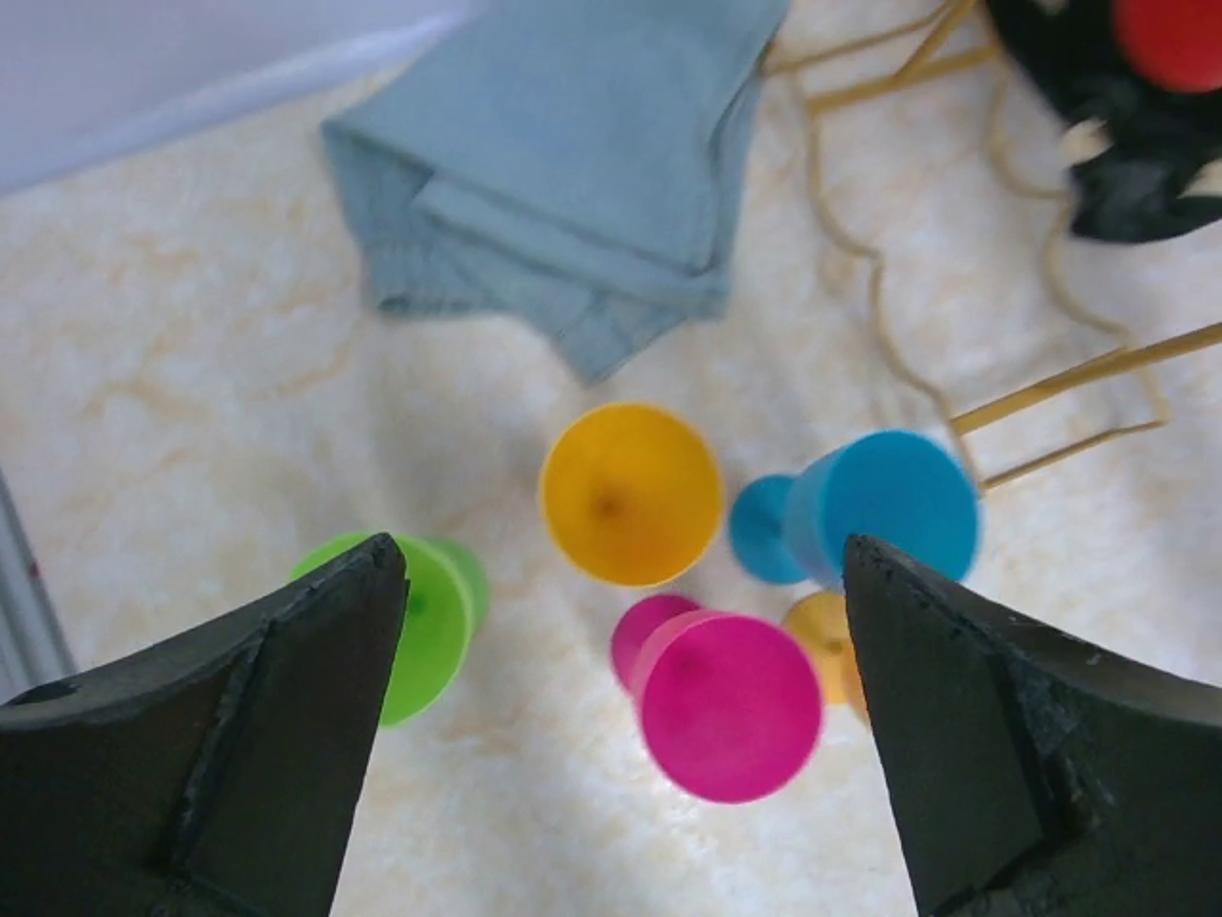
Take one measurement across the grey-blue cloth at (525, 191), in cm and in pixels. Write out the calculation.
Actual span ≈ 27.0 cm
Endpoints: (340, 191), (739, 191)
Apparent span = 739 - 340 = 399 px
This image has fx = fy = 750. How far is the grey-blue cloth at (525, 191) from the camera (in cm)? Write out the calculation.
Depth = focal length * actual span / apparent span = 750 * 27.0 / 399 = 50.8 cm
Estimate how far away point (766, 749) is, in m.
0.34
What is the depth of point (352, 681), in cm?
12.1
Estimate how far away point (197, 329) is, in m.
0.48
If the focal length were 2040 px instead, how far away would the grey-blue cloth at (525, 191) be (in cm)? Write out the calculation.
Depth = focal length * actual span / apparent span = 2040 * 27.0 / 399 = 138.0 cm
